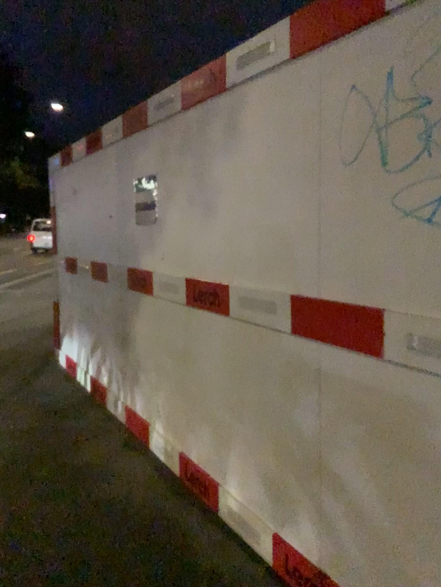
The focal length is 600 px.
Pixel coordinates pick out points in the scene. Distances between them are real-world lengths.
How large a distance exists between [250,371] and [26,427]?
2.21 meters

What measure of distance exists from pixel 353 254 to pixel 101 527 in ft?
5.80

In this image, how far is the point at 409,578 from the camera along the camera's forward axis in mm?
1764

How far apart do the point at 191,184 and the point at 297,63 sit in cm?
109

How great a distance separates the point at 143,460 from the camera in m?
3.58

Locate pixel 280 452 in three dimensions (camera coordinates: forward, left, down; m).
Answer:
(2.41, -0.24, 0.63)

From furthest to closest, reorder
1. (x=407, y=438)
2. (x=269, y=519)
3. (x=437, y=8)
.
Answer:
(x=269, y=519)
(x=407, y=438)
(x=437, y=8)

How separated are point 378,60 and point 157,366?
2.42 m

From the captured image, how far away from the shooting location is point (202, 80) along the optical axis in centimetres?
286

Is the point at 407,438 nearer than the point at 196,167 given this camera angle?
Yes

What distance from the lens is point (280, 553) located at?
238 cm

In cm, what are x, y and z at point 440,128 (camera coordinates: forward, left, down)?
(156, -58, -43)

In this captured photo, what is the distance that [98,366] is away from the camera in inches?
192

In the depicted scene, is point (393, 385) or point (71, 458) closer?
point (393, 385)

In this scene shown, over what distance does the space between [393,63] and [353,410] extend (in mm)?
1075

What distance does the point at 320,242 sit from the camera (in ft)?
6.84

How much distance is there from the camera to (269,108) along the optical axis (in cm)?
232

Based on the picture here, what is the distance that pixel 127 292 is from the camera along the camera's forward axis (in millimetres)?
4153

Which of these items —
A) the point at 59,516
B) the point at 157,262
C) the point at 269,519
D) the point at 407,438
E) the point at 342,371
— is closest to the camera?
the point at 407,438

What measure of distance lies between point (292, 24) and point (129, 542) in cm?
222

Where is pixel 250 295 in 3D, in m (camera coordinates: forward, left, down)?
(2.56, -0.13, 0.01)

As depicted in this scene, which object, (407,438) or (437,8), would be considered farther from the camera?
(407,438)

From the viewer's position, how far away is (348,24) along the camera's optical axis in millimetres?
1849
